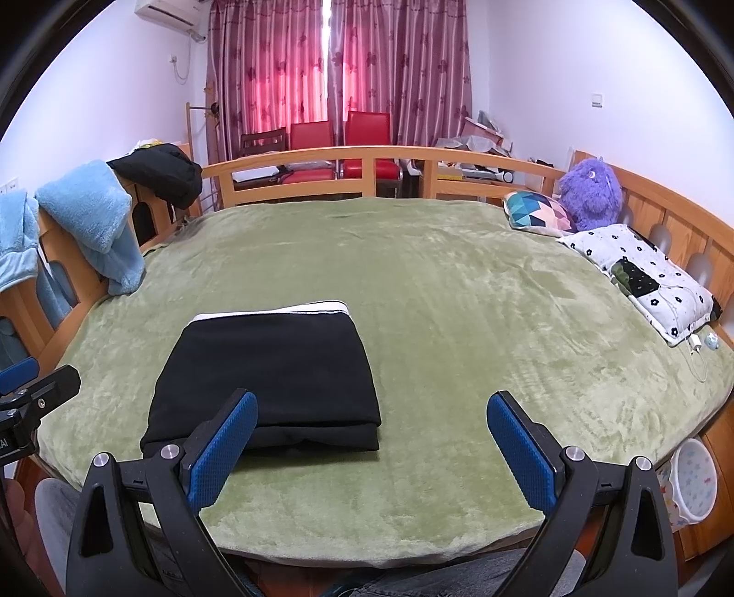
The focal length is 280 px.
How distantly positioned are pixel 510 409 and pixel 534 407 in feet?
1.138

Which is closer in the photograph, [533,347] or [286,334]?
[286,334]

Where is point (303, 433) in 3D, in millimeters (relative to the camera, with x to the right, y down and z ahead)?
(-77, 132, 290)

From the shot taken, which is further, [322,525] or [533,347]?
[533,347]

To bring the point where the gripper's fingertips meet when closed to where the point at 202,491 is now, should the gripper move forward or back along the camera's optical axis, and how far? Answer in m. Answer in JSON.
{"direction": "back", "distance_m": 0.070}

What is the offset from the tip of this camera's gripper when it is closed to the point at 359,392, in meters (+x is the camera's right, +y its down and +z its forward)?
(-0.017, 0.060, 0.211)

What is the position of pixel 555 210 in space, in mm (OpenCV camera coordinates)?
(785, -445, 987)

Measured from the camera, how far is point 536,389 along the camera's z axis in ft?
1.283

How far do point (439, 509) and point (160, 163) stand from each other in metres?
1.198

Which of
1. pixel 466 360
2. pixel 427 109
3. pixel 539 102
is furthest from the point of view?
pixel 427 109

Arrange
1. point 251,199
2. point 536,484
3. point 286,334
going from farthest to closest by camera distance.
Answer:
point 251,199 → point 286,334 → point 536,484

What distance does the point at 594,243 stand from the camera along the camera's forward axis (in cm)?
81.5

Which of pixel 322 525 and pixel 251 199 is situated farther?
pixel 251 199

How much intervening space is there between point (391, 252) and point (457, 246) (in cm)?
21.2

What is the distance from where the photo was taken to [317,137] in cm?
200.1

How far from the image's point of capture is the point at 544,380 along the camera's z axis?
1.325 feet

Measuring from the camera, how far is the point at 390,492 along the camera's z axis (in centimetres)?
28.2

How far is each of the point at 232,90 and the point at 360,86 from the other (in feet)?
3.803

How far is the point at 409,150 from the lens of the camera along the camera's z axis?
106.0cm

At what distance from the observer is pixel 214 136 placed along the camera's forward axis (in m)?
2.003

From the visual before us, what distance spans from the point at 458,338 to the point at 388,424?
0.717 ft

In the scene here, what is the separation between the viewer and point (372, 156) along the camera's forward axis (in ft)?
3.513

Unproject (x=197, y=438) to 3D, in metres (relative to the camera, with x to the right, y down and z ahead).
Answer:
(-0.057, 0.040, 0.074)

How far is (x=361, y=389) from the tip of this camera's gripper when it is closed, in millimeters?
223

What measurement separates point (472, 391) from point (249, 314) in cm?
37.3

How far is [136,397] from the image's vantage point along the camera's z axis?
0.356 metres

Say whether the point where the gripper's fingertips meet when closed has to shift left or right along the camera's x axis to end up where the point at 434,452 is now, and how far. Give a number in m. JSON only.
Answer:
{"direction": "right", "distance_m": 0.076}
